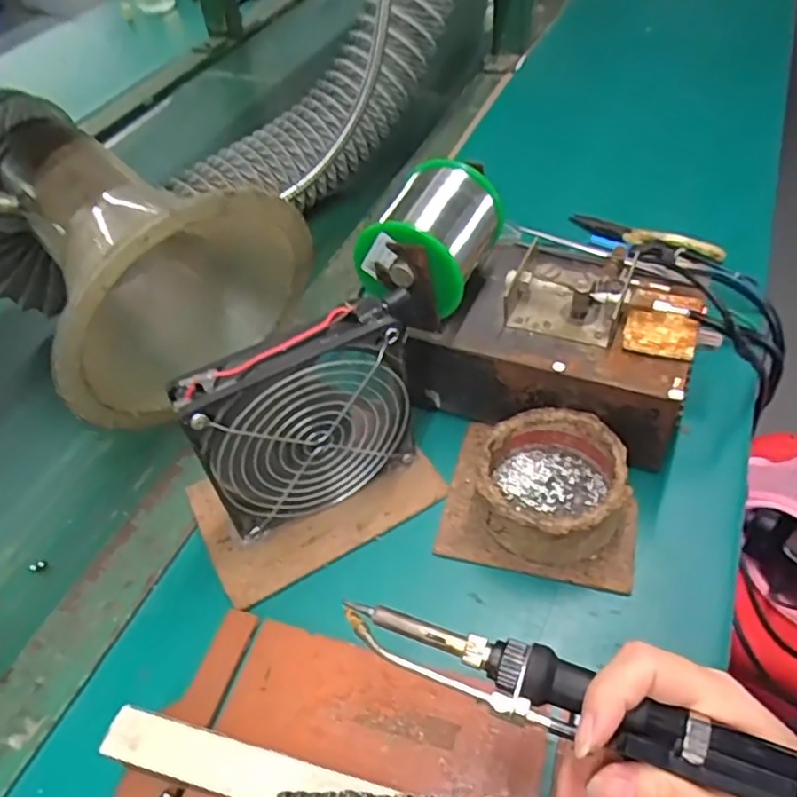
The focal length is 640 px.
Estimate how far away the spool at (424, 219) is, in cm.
39.8
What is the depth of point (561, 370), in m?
0.37
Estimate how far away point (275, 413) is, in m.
0.35
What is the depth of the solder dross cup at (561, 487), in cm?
37.0
